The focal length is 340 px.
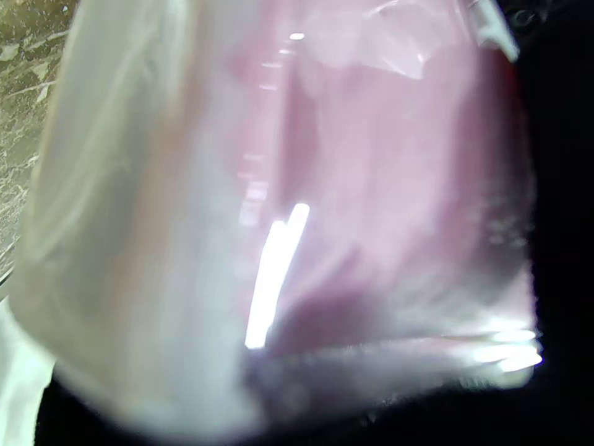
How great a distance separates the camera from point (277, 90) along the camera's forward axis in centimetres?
12.9

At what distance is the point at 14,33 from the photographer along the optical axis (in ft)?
0.61

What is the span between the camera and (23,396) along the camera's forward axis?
1.429 feet

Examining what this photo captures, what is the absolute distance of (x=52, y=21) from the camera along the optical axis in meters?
0.20

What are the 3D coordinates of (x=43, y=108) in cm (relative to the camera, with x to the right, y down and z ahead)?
(-20.2, -9.1, 25.3)

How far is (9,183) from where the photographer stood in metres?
0.28

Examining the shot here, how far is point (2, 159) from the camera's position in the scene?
0.25m

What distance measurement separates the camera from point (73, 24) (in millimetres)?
221

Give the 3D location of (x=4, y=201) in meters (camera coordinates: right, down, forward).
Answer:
(-0.270, -0.020, 0.290)

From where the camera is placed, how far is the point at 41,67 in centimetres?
22.0

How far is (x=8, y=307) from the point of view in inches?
18.10
